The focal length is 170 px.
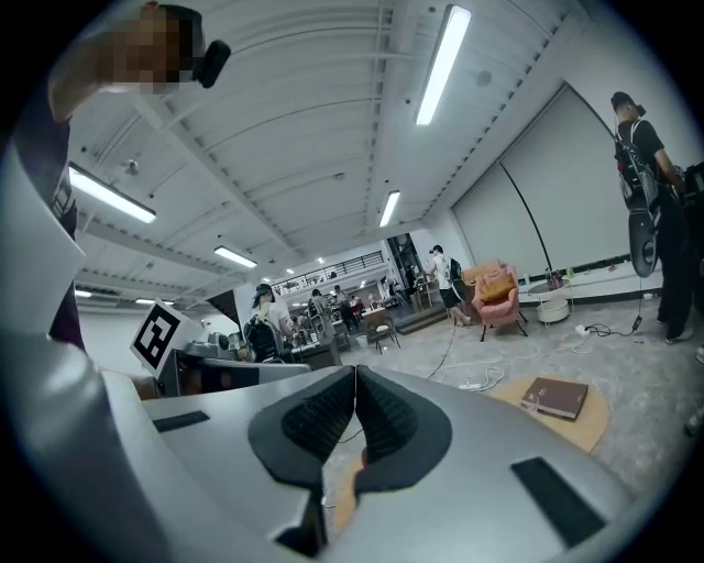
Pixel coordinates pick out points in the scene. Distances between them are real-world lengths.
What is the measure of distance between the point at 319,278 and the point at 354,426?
13.102 ft

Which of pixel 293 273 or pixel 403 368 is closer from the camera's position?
pixel 403 368

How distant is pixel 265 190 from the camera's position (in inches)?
81.50

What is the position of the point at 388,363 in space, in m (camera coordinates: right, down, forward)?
(0.569, 1.320, 2.595)

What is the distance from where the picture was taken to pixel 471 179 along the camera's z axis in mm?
2660

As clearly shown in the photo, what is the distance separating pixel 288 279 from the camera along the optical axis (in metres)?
4.836

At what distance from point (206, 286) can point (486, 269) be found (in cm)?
758.1

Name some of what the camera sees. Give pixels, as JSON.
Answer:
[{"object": "brown book", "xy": [554, 397]}]

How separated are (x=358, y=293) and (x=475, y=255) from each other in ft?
10.979

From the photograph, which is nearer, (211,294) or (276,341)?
(276,341)

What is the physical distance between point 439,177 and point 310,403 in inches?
163.03

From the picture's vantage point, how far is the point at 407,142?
6.257 feet

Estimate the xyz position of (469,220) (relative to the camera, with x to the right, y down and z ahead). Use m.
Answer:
(2.745, -1.538, 3.390)

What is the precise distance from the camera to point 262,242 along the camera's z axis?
3381 millimetres

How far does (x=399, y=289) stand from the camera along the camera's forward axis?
5.059 metres

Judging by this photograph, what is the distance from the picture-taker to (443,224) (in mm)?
4139

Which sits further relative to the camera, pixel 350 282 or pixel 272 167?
pixel 350 282

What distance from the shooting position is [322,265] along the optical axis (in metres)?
4.851
